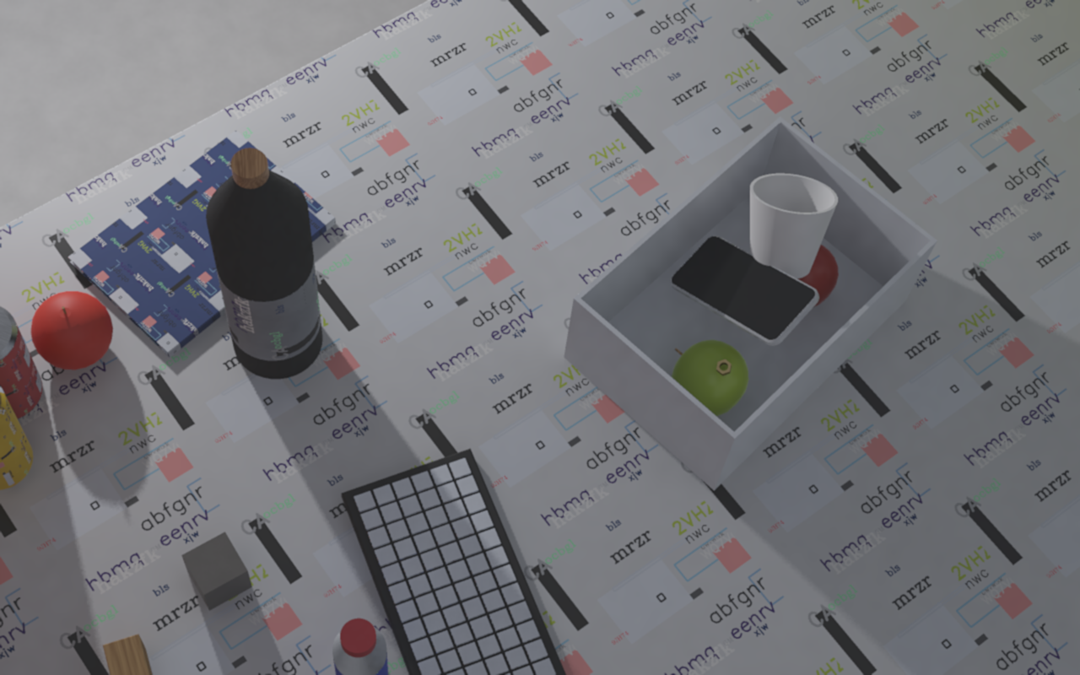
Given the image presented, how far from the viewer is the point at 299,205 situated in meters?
1.426

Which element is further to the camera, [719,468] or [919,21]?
[919,21]

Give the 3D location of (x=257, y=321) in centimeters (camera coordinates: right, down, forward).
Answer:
(-25.8, -1.4, 151.7)

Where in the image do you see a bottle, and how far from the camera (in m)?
(266, 267), 1.432 m

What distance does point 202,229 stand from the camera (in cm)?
168.2

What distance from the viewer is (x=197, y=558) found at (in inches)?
58.42

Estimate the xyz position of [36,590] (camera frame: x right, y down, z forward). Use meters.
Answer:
(-0.456, 0.229, 1.506)

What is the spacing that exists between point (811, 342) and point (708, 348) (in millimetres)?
146

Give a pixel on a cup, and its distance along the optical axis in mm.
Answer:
[788, 229], 1559 mm

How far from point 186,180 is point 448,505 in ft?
1.477

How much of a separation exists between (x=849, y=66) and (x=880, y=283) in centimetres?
28.0

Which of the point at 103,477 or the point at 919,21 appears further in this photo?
the point at 919,21

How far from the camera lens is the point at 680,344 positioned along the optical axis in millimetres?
1663

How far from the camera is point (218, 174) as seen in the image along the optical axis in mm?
1713

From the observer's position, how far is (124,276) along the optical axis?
165.1 cm

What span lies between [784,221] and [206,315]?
57.0cm

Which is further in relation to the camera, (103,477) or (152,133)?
(152,133)

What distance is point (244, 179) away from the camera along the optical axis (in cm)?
136.1

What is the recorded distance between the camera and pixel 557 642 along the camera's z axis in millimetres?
1513
